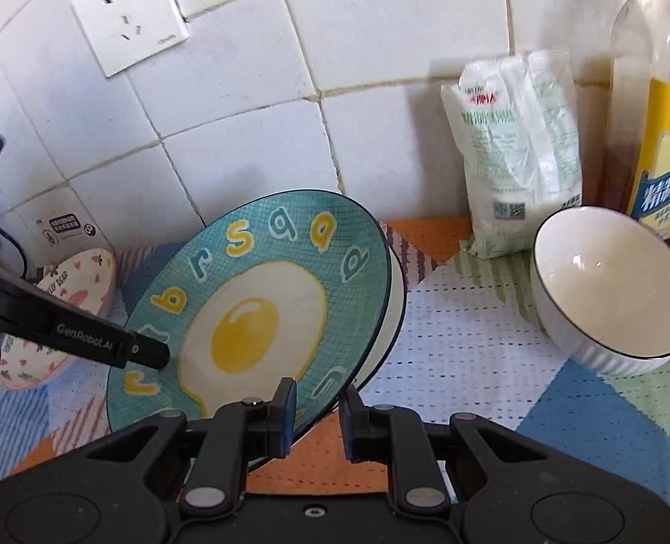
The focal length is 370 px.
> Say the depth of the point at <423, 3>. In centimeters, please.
20.2 cm
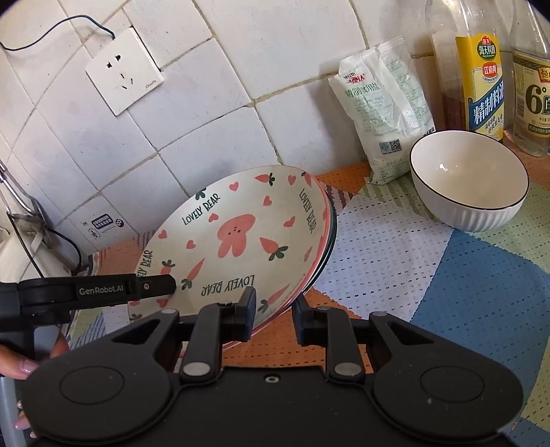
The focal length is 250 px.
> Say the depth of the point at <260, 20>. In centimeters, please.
19.9 cm
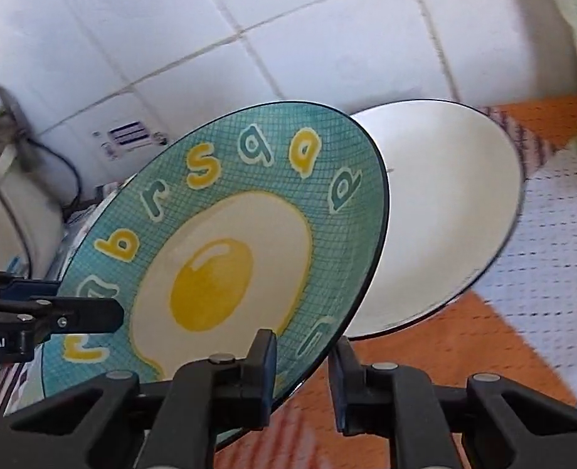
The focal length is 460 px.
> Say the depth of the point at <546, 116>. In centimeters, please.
30.8 cm
